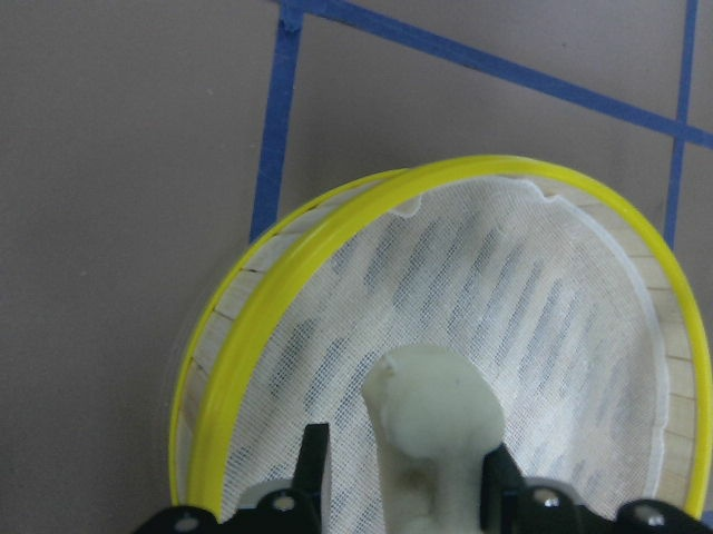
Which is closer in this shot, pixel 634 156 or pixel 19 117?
pixel 19 117

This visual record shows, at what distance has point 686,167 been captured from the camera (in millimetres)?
311

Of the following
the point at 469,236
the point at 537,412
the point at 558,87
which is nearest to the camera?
the point at 469,236

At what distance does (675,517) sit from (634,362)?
0.165 meters

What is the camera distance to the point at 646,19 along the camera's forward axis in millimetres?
294

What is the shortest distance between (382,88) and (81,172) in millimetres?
125

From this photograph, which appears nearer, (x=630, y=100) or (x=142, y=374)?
(x=142, y=374)

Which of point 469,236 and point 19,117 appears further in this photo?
point 469,236

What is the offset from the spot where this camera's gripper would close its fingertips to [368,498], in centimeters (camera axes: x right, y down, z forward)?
(-0.9, 3.2, 4.0)

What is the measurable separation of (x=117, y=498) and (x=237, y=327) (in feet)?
0.288

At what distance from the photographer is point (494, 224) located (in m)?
0.216

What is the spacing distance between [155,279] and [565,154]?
0.210 meters

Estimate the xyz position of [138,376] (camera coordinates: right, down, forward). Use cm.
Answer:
(-8.0, 4.0, 18.5)

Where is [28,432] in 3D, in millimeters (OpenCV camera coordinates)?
(-112, 56, 172)

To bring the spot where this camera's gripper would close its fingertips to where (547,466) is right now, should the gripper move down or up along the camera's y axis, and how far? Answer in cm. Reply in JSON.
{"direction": "down", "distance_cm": 3.4}

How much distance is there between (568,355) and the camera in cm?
24.0

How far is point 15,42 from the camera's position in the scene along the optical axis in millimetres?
170

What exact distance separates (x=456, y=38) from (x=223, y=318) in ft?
0.553

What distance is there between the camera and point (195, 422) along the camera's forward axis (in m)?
0.156

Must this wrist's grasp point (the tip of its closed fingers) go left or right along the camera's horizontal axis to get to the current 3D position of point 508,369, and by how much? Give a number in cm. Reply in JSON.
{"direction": "right", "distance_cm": 5.3}

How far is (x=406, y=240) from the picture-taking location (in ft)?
0.659

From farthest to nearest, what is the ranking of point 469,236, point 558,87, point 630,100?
point 630,100, point 558,87, point 469,236

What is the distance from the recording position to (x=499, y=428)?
14.1 cm

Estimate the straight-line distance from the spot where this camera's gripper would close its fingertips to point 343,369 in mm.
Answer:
44

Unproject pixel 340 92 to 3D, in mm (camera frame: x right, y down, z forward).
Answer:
(-9, -73, 217)

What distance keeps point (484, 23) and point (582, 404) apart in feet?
0.617

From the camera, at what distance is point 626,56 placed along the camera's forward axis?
288 millimetres
